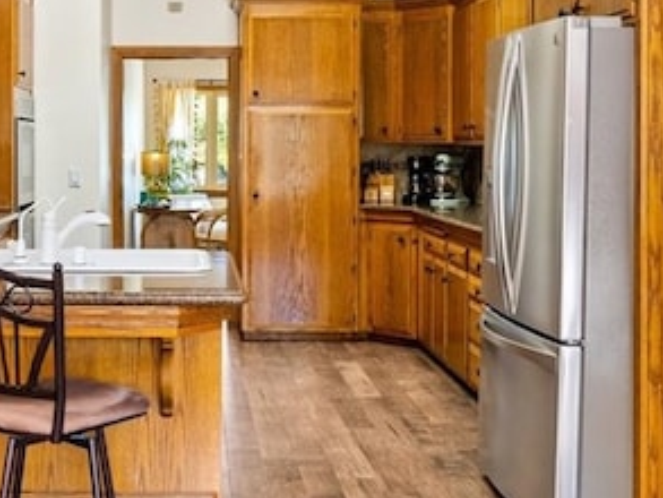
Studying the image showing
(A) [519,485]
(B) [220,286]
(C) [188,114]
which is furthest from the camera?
(C) [188,114]

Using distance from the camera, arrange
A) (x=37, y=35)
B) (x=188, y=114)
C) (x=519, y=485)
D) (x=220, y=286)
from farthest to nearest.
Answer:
1. (x=188, y=114)
2. (x=37, y=35)
3. (x=519, y=485)
4. (x=220, y=286)

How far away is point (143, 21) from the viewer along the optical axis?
22.5 ft

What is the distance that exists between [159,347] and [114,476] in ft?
1.66

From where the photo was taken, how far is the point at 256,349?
21.1ft

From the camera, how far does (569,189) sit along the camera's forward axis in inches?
129

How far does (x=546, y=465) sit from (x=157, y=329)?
4.75 feet

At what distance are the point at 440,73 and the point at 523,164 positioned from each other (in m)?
3.27

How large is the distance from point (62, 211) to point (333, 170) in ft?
6.01

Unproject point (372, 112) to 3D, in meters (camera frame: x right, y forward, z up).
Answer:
(0.28, 6.93, 0.96)

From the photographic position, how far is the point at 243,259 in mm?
6621

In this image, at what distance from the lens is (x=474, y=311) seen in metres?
5.25

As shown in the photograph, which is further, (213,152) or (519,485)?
(213,152)

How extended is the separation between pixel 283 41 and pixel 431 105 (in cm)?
109

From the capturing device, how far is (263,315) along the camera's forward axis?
6.67m

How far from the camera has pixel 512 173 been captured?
11.9 ft

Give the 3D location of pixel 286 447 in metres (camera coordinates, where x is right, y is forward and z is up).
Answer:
(-0.21, 4.43, -0.87)

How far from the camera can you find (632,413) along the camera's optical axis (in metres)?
3.36

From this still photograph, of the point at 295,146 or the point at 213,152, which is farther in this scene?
the point at 213,152

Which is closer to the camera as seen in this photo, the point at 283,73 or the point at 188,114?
the point at 283,73

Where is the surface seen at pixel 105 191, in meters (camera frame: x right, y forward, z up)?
(-1.55, 6.63, 0.40)

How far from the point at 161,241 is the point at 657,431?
6.48 meters

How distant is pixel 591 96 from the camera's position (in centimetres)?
327
